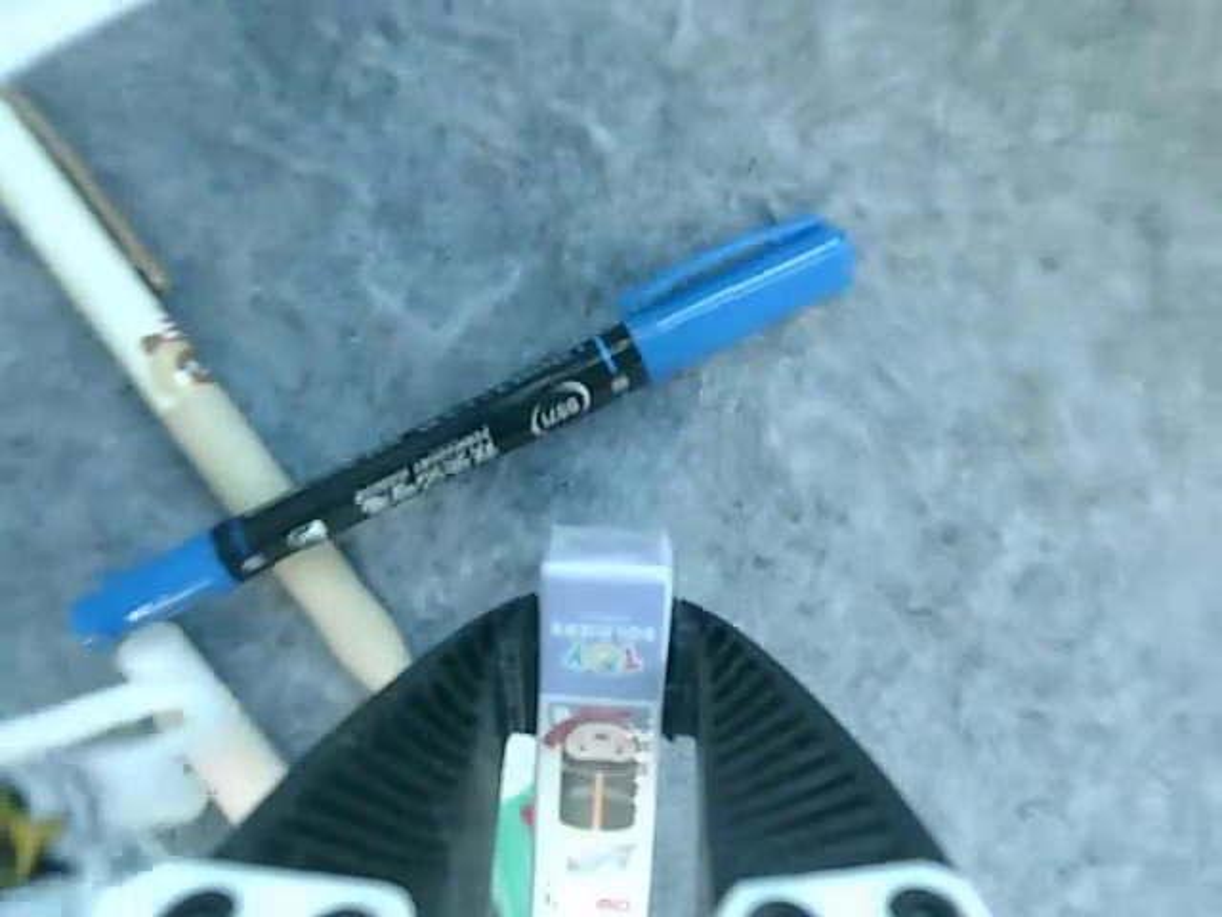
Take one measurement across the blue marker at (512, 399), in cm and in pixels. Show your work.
Physical size ≈ 15.0 cm
Edge pixels: (71, 617), (845, 235)
Apparent size = √((845 − 71)² + (617 − 235)²) = 863 px
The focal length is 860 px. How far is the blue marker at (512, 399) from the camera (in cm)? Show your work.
Distance = focal length × physical size / apparent size = 860 × 15.0 / 863 = 14.9 cm
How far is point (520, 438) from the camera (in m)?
0.147
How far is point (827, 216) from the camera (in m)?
0.156
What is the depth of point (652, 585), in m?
0.111
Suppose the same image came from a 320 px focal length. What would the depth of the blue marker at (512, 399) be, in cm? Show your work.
Distance = focal length × physical size / apparent size = 320 × 15.0 / 863 = 5.6 cm
